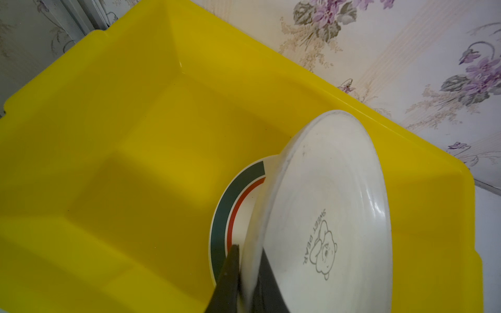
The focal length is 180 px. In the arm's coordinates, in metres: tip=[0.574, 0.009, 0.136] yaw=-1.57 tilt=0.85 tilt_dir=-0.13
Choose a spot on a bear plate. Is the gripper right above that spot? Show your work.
Bear plate: at (325, 203)
Where the gripper would land: (230, 241)
Gap right in the picture ~ 0.076 m
Gap up in the picture ~ 0.031 m
Picture right, in the arm's axes = (cos(yaw), sin(yaw)) = (cos(-1.57), sin(-1.57)) = (0.001, -1.000)
Picture up, in the arm's axes = (-sin(yaw), cos(yaw)) = (1.000, 0.001)
Move = gap right * picture right + gap up * picture up = 0.076 * (0.001, -1.000) + 0.031 * (1.000, 0.001) = (0.031, -0.076) m
Goal = tip + move = (0.574, 0.009) + (0.031, -0.076) = (0.605, -0.067) m
Distance to move = sqrt(0.031**2 + (-0.076)**2) = 0.082 m
Lined up (within 0.02 m)? 0.082 >= 0.02, so no
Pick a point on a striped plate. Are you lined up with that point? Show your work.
Striped plate: at (225, 216)
Where the gripper would land: (230, 241)
Gap right in the picture ~ -0.008 m
Gap up in the picture ~ 0.024 m
Picture right, in the arm's axes = (cos(yaw), sin(yaw)) = (cos(-1.57), sin(-1.57)) = (0.001, -1.000)
Picture up, in the arm's axes = (-sin(yaw), cos(yaw)) = (1.000, 0.001)
Move = gap right * picture right + gap up * picture up = -0.008 * (0.001, -1.000) + 0.024 * (1.000, 0.001) = (0.024, 0.008) m
Goal = tip + move = (0.574, 0.009) + (0.024, 0.008) = (0.598, 0.017) m
Distance to move = sqrt(0.024**2 + 0.008**2) = 0.025 m
Lined up (within 0.02 m)? 0.025 >= 0.02, so no
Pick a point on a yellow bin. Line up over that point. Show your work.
Yellow bin: at (135, 136)
Where the gripper would land: (230, 241)
Gap right in the picture ~ -0.121 m
Gap up in the picture ~ 0.114 m
Picture right, in the arm's axes = (cos(yaw), sin(yaw)) = (cos(-1.57), sin(-1.57)) = (0.001, -1.000)
Picture up, in the arm's axes = (-sin(yaw), cos(yaw)) = (1.000, 0.001)
Move = gap right * picture right + gap up * picture up = -0.121 * (0.001, -1.000) + 0.114 * (1.000, 0.001) = (0.114, 0.121) m
Goal = tip + move = (0.574, 0.009) + (0.114, 0.121) = (0.688, 0.130) m
Distance to move = sqrt(0.114**2 + 0.121**2) = 0.166 m
Lined up already (within 0.02 m)? 0.166 >= 0.02, so no
